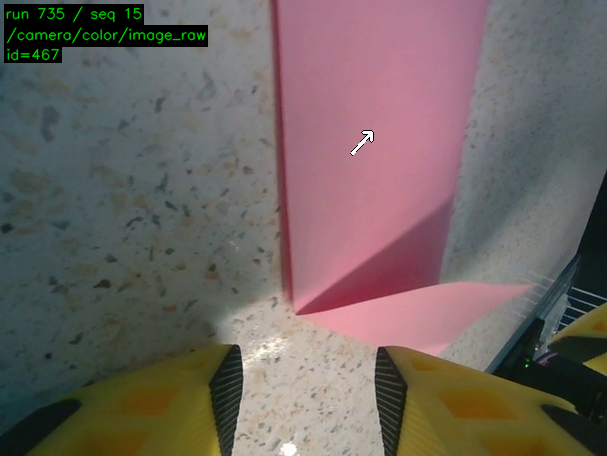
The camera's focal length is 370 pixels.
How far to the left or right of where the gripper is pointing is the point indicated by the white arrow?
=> 1.8 cm right
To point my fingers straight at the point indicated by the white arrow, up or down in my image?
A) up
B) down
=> A)
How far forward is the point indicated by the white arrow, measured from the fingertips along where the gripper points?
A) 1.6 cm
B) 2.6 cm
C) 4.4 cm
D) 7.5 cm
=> C)
